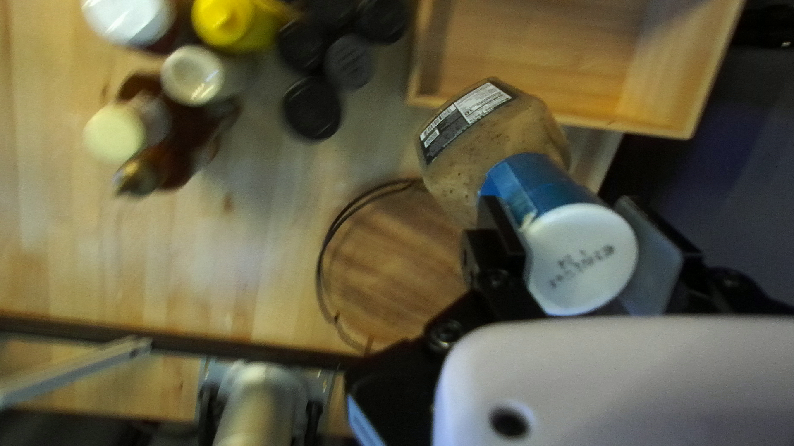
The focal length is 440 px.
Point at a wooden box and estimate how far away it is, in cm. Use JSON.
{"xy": [616, 58], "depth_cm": 50.2}
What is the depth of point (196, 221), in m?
0.54
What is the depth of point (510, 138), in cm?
19.0
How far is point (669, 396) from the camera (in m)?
0.07
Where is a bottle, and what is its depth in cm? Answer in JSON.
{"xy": [144, 25], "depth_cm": 32.2}
